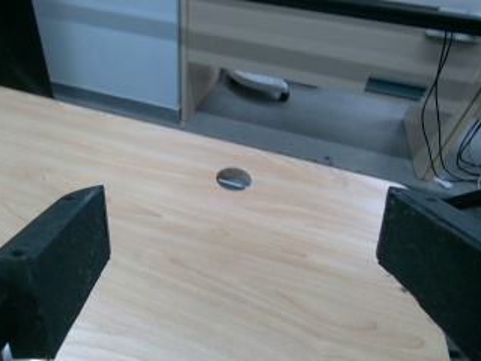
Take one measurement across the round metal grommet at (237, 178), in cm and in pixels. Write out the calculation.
Physical span ≈ 4.7 cm
Edges: (217, 178), (250, 178)
Apparent span = 250 - 217 = 33 px
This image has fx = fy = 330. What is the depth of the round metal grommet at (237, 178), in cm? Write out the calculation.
Distance = focal length * physical span / apparent span = 330 * 4.7 / 33 = 47.0 cm
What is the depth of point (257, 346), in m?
0.29
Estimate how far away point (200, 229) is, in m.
0.39
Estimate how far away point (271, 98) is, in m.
2.00
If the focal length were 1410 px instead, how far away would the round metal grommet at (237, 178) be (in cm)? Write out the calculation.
Distance = focal length * physical span / apparent span = 1410 * 4.7 / 33 = 200.8 cm
